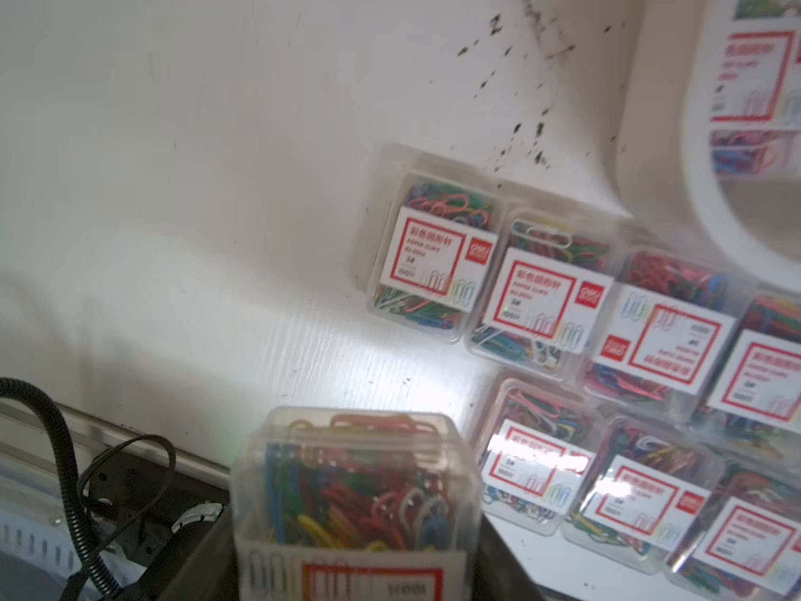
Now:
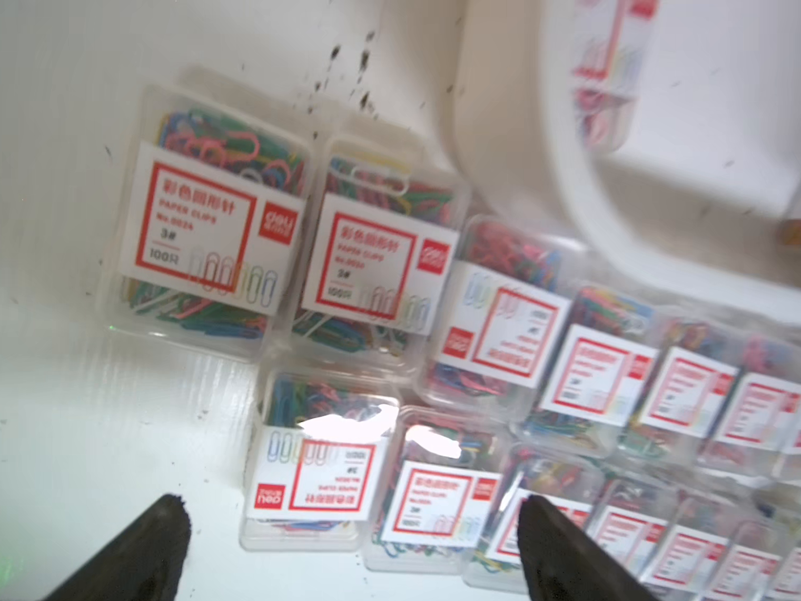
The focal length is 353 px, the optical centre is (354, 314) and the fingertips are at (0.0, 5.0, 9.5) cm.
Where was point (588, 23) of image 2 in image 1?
[749, 80]
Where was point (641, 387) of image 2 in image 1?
out of view
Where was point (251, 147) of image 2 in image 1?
[463, 203]
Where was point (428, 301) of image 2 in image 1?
[582, 327]
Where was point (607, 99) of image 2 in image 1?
[777, 133]
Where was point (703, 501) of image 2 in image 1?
out of view
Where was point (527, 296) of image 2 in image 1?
[686, 313]
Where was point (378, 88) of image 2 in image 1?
[550, 147]
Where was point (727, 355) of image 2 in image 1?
out of view
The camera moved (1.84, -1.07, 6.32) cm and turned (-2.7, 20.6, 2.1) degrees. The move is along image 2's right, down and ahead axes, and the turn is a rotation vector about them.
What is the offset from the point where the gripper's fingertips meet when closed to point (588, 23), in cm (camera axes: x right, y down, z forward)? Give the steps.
Match in image 1: (749, 80)
Lens distortion: small
With the camera's turn undone = (749, 80) rotated by (2.7, -20.6, -2.1) degrees = (539, 109)
Shift in y = 109 - 23 = 86 px
Pixels from centre = 109 - 314 = -205 px
Depth = (focal length * move down - pixels from centre * move ahead) / shift = (353 * (-1.07) - (-205) * 6.32) / 86 = (-377.71 - (-1295.6)) / 86 = 917.89 / 86 = 10.7 cm
Right of the camera: about 7.1 cm
Down from the camera: about -8.3 cm
Offset = (right, down, depth) - fingertips = (7.1, -8.3, 10.7) - (0.0, 5.0, 9.5) = (7.1, -13.3, 1.2) cm
Between the fingers? no
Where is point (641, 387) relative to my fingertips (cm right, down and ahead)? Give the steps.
Match in image 1: out of view, so can't triangulate
Estimated depth: about 15.5 cm
Right of the camera: about 12.6 cm
Down from the camera: about 3.0 cm
Offset = (right, down, depth) - fingertips = (12.6, 3.0, 15.5) - (0.0, 5.0, 9.5) = (12.6, -2.0, 6.0) cm
Between the fingers? no
